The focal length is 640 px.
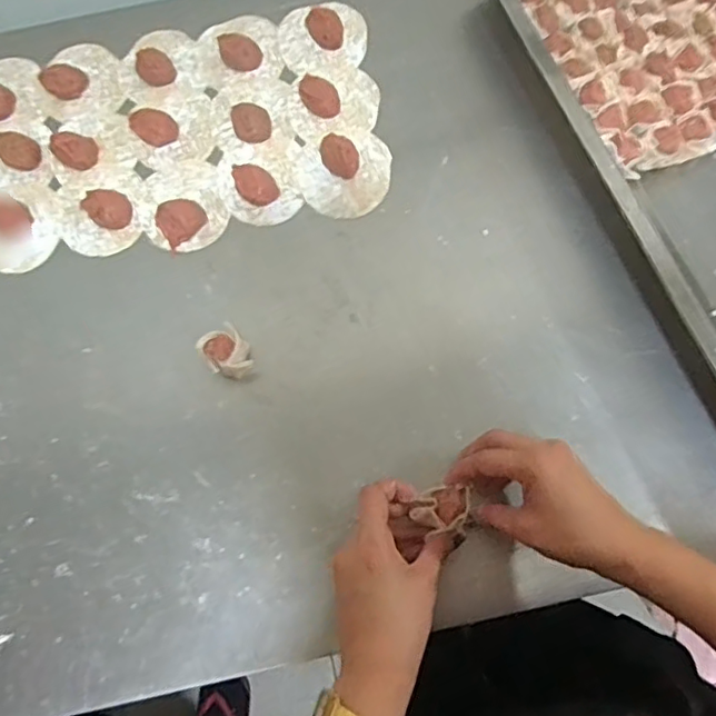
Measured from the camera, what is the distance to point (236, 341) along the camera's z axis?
0.494 metres

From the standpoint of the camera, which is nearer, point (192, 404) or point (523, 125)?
point (192, 404)

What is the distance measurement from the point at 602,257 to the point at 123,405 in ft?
1.346

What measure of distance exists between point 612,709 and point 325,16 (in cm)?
66.3

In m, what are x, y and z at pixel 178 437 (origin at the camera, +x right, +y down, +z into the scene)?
(-0.141, 0.063, 0.503)

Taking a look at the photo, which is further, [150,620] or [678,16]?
[678,16]

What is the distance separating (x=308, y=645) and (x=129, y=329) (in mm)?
285

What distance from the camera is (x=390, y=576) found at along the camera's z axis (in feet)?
1.340

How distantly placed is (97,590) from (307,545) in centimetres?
16.0

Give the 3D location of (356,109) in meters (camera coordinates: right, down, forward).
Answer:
(-0.001, -0.221, 0.570)

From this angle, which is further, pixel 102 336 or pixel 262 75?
pixel 262 75

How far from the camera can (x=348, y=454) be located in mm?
493

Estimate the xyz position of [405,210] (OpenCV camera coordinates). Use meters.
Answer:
(0.040, -0.126, 0.548)

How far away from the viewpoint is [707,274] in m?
0.520

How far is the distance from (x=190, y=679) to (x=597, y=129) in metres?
0.529

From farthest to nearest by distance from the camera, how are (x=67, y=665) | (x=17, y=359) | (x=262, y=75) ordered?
(x=262, y=75), (x=17, y=359), (x=67, y=665)

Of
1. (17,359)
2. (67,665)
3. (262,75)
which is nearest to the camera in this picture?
(67,665)

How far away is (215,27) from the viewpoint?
601mm

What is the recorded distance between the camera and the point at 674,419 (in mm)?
497

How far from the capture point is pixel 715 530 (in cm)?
47.0

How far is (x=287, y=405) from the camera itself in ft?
1.658

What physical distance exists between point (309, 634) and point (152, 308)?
0.938ft

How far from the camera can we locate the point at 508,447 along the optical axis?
42.7 centimetres
